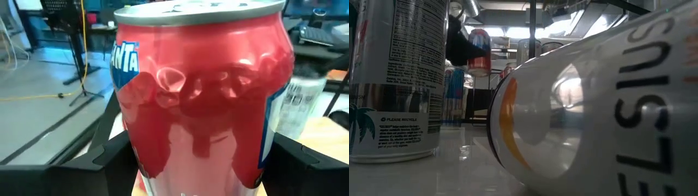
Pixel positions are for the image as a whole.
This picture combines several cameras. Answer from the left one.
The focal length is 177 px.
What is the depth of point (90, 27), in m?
2.038
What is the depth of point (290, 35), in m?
0.925
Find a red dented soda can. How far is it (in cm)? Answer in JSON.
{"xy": [202, 92], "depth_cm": 5.0}
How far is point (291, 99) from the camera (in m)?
0.178
